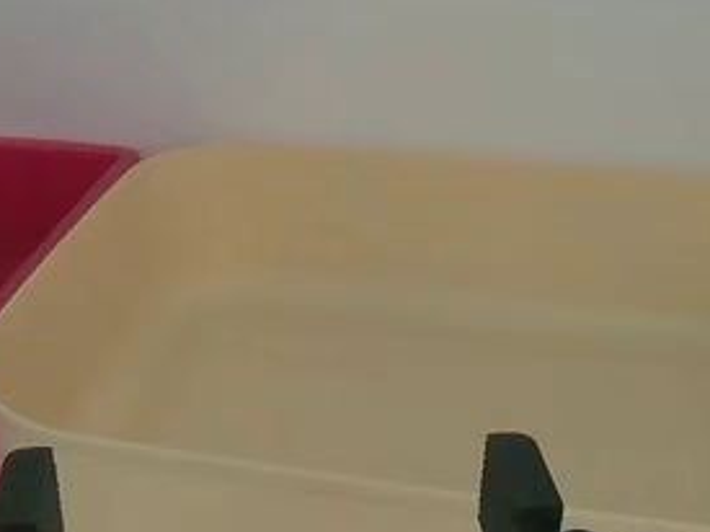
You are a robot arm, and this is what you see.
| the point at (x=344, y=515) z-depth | 0.278 m |
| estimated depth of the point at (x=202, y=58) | 0.484 m |
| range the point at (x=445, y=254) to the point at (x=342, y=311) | 0.055 m |
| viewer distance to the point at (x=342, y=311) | 0.481 m |
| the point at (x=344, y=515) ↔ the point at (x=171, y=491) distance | 0.049 m |
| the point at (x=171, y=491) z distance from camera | 0.284 m |
